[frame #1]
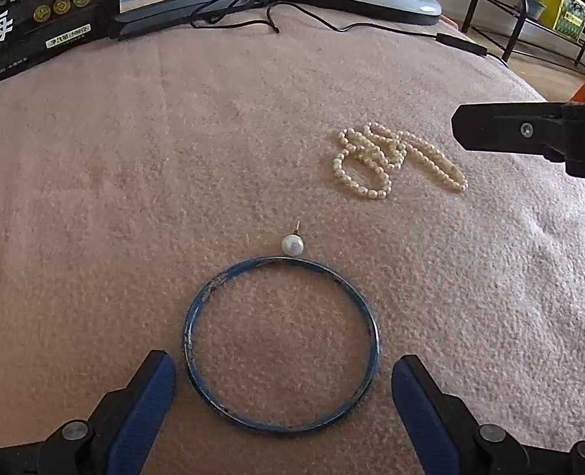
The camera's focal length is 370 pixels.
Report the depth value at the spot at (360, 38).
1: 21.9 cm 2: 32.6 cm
2

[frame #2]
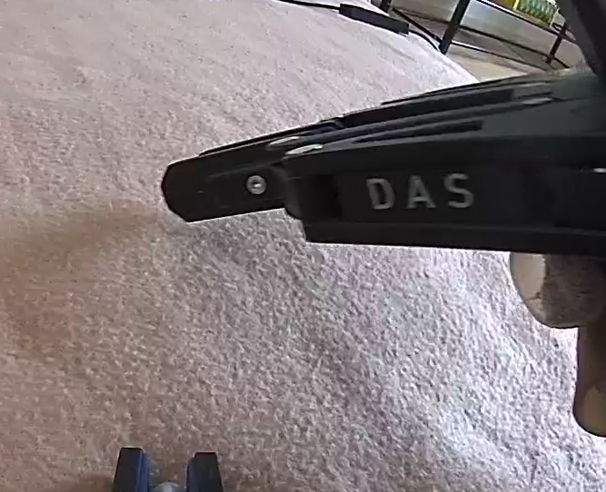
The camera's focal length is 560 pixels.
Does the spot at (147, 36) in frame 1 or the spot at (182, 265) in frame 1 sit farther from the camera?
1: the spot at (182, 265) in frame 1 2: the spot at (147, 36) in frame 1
2

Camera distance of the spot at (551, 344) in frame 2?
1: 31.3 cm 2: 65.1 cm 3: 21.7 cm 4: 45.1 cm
3

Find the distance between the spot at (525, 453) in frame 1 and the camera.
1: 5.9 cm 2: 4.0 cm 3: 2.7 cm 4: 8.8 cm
1

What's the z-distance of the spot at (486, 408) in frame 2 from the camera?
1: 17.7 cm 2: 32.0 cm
1

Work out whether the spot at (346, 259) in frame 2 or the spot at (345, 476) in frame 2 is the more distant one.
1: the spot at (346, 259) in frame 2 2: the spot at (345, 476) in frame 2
1

